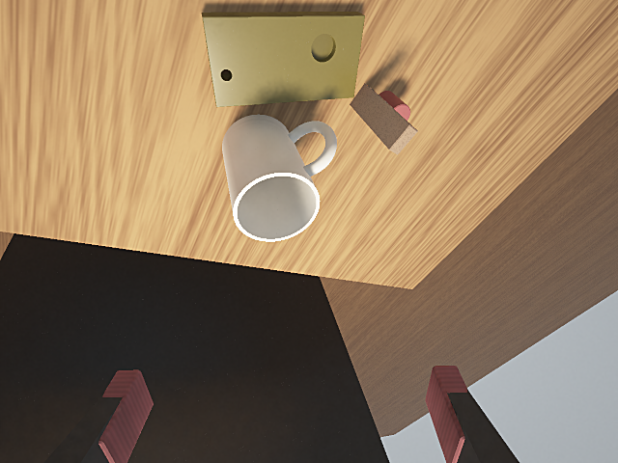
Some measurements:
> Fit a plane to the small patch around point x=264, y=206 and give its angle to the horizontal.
90 deg.
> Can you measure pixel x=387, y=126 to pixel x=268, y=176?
4.4 inches.
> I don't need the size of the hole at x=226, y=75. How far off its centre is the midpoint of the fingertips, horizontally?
1.1 inches.
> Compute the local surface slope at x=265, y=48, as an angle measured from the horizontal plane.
0 deg.
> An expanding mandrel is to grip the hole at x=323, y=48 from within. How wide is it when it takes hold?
0.9 inches.
